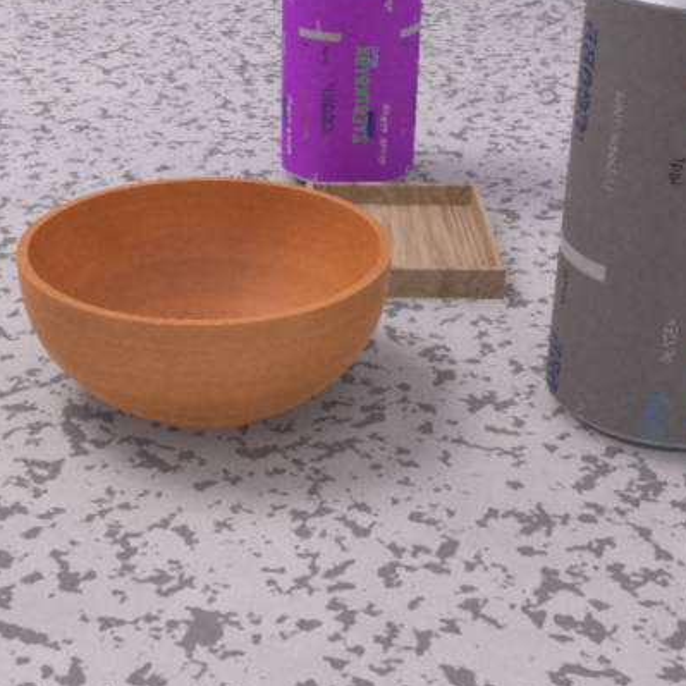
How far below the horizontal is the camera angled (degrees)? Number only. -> 27
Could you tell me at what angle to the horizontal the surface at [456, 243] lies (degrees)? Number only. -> 0
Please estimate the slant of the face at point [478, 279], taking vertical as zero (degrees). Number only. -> 2
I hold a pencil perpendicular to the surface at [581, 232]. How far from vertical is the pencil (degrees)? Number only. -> 90
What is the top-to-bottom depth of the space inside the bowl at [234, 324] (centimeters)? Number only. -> 4.1
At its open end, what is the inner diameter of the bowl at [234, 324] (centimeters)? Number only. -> 9.7
